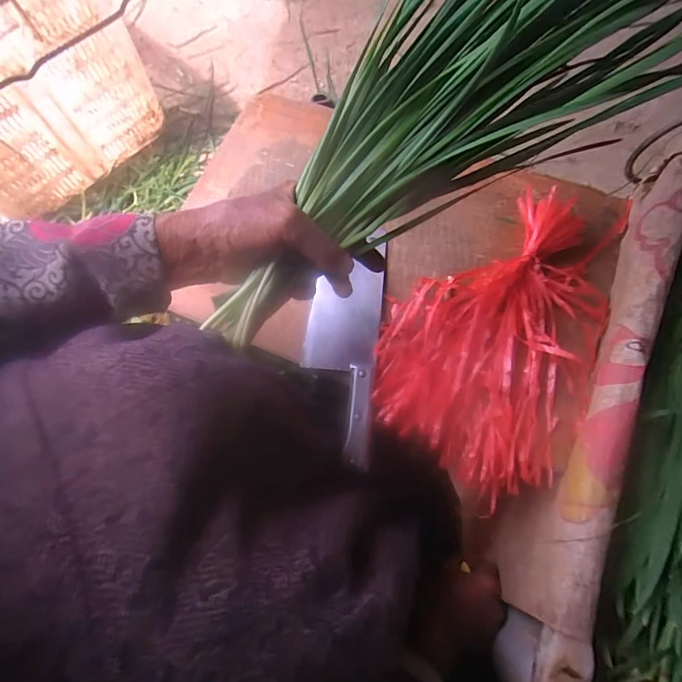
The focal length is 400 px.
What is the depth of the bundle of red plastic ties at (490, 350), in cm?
42.8
